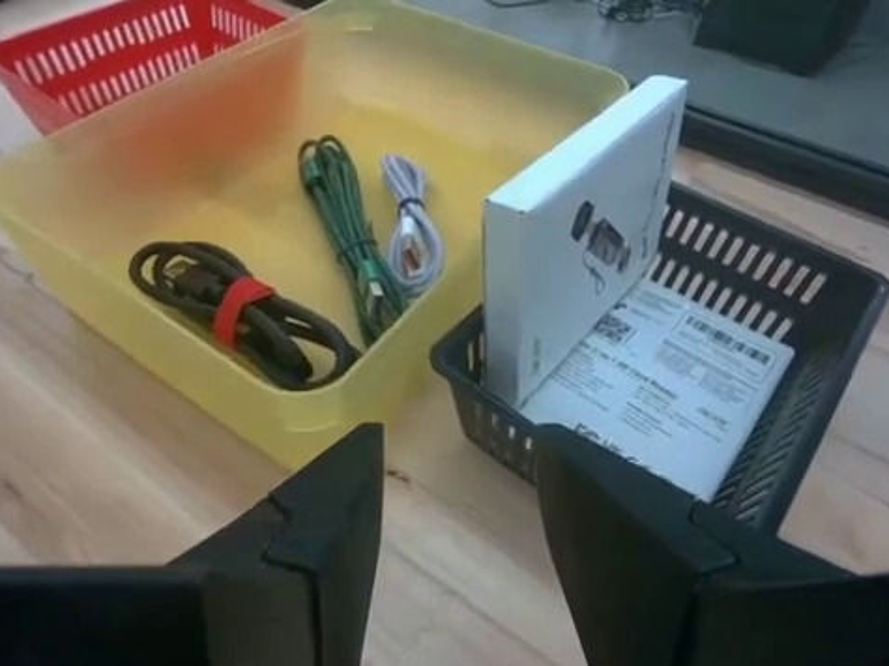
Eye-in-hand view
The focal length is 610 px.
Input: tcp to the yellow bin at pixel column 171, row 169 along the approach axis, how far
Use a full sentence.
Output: Along the tool axis, the yellow bin at pixel column 171, row 169 sits beyond the tool tip by 23.5 centimeters.
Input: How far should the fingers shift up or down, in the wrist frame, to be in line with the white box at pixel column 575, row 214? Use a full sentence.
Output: In end-effector coordinates, the vertical delta from the gripper's pointing axis to the white box at pixel column 575, row 214 is 2.5 centimeters up.
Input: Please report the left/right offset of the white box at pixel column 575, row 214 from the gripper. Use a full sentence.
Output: Relative to the jaws, the side-to-side position of the white box at pixel column 575, row 214 is 4.5 centimeters to the right.
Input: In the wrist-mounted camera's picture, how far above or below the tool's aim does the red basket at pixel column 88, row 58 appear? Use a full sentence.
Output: The up/down offset of the red basket at pixel column 88, row 58 from the tool axis, in the gripper's frame, is 8.8 centimeters up.
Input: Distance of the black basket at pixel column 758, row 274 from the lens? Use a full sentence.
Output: The black basket at pixel column 758, row 274 has a depth from the camera of 26.5 centimeters.
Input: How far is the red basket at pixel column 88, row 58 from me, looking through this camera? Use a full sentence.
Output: The z-distance from the camera to the red basket at pixel column 88, row 58 is 37.2 centimeters.
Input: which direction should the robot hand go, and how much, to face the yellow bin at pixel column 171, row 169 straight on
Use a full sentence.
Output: The alignment correction needed for the yellow bin at pixel column 171, row 169 in the tool frame is 13.5 centimeters to the left and 2.8 centimeters up.
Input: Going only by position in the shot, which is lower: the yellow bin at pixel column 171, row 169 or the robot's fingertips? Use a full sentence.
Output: In the shot, the robot's fingertips appear lower than the yellow bin at pixel column 171, row 169.
